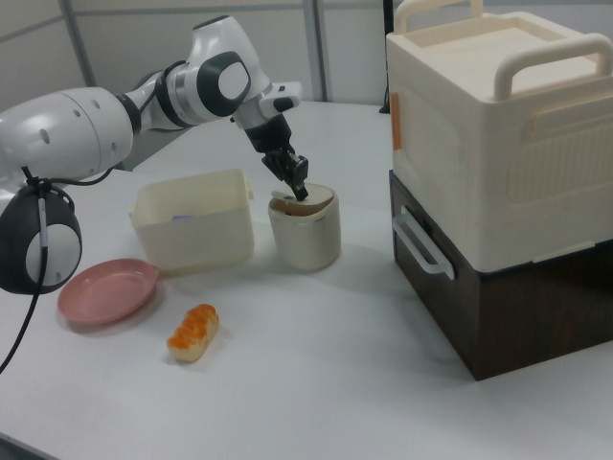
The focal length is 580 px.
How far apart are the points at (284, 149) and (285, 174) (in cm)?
5.7
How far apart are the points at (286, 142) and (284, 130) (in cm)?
2.0
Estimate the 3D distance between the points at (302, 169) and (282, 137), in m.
0.067
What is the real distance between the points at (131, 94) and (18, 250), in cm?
39.2
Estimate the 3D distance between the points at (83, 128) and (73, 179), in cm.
6.3
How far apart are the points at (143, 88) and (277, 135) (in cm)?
23.5
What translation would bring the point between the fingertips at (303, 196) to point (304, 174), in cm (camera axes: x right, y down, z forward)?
0.2, -3.8, -4.9
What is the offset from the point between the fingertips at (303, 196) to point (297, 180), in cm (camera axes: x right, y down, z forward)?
-1.0, -2.6, -6.0
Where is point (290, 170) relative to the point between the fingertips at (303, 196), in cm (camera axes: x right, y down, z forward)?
-2.3, -4.7, -4.5
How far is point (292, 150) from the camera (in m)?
1.036
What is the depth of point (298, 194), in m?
1.103
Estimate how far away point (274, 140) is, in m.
1.016
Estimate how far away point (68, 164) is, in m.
0.675
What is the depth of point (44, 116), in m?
0.659
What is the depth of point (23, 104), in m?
0.671
